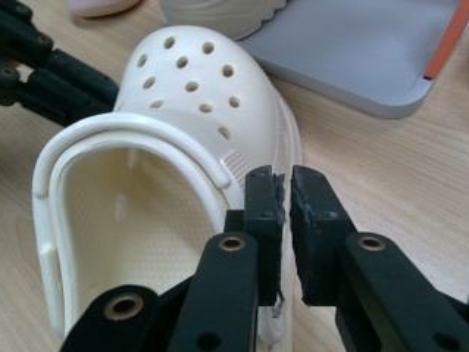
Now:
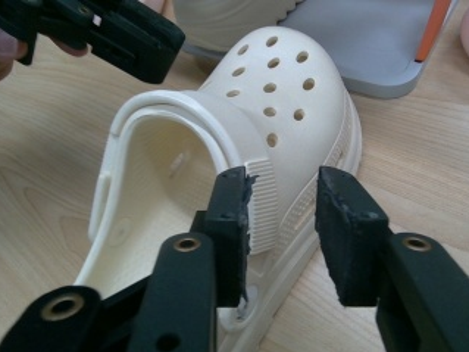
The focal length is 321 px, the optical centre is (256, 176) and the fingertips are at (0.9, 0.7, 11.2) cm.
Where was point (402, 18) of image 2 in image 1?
[416, 21]
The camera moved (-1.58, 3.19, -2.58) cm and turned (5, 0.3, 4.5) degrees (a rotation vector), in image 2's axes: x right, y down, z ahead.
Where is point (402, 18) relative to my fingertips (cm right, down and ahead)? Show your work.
In image 1: (416, 21)
Lens distortion: small
Corrected for the turn = (416, 21) rotated by (-5, -0.3, -4.5) degrees = (397, 43)
Parallax in y = 43 - 18 = 25 px
Pixels from centre = 43 - 176 = -133 px
Depth = (focal length * move down - pixels from centre * move ahead) / parallax = (321 * 3.19 - (-133) * (-2.58)) / 25 = (1023.99 - 343.14) / 25 = 680.85 / 25 = 27.2 cm
Right of the camera: about 12.4 cm
Down from the camera: about -13.5 cm
From the fingertips = (right, down, depth) - fingertips = (12.4, -13.5, 27.2) - (0.9, 0.7, 11.2) = (11.5, -14.2, 16.0) cm
If I closed now, would that point be between the fingertips? no
